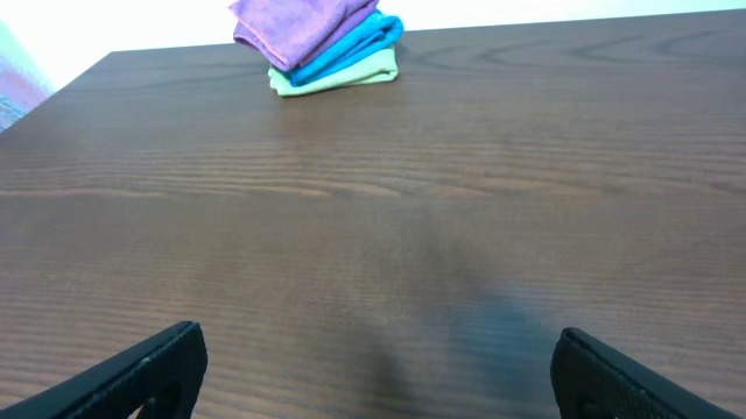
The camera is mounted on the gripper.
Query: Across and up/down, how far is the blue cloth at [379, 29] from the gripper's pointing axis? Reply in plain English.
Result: Move 0.4 centimeters right and 6.8 centimeters up.
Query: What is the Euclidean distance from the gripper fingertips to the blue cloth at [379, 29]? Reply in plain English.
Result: Distance is 42.5 centimeters.
